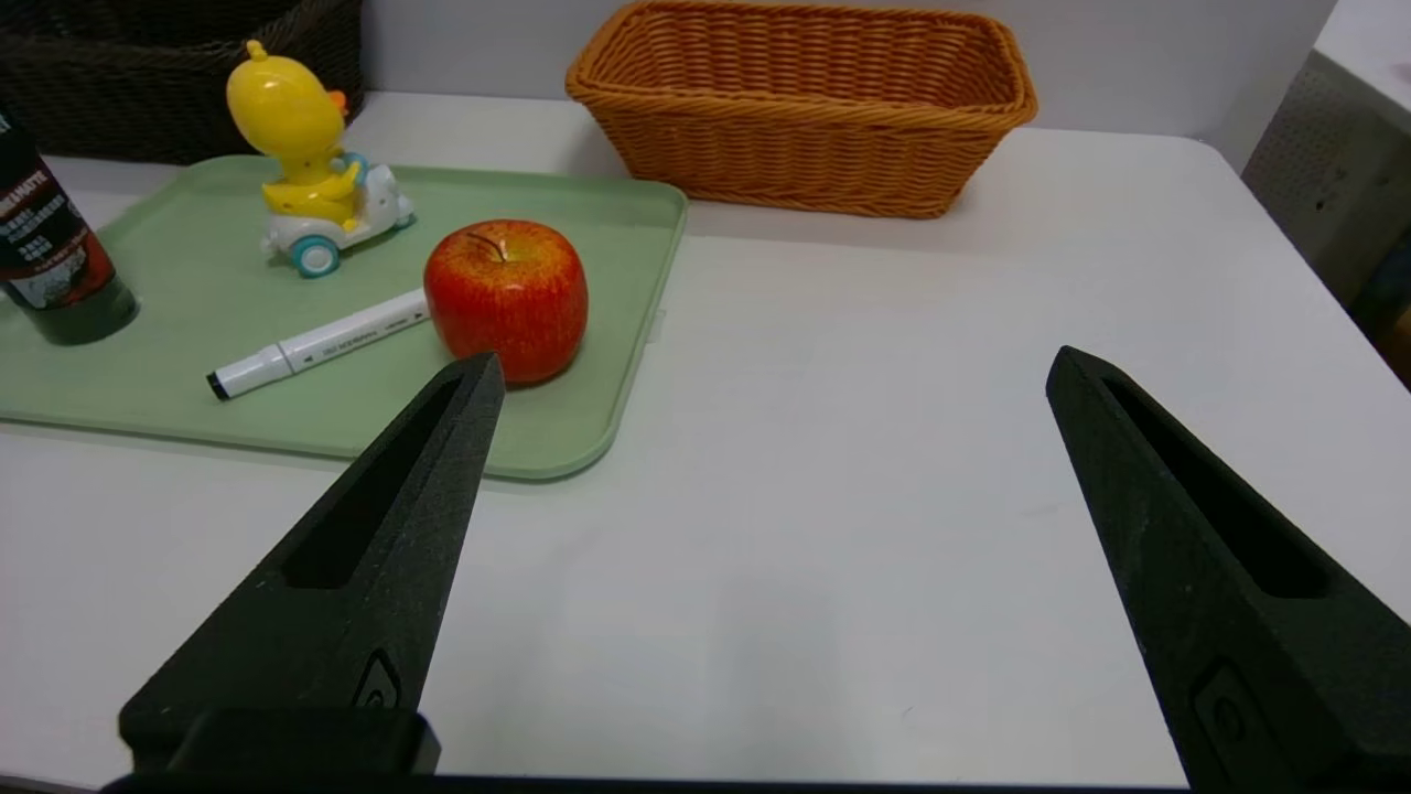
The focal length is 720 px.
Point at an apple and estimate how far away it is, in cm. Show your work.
Location: (506, 297)
Edge pixels: (428, 303), (588, 303)
Apparent size = 588 - 428 = 160 px
True size ~ 7.4 cm
Depth = focal length * true size / apparent size = 720 * 7.4 / 160 = 33.3 cm
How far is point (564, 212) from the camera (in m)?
0.496
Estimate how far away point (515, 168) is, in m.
0.548
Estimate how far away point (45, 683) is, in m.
0.265
